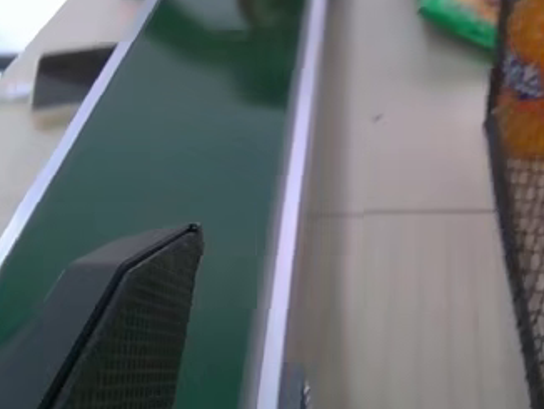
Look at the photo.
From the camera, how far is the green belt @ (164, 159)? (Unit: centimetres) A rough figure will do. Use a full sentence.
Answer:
The camera is separated from the green belt @ (164, 159) by 26 centimeters.
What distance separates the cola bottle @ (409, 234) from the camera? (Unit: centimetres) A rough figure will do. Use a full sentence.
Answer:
I don't see any cola bottle in this image.
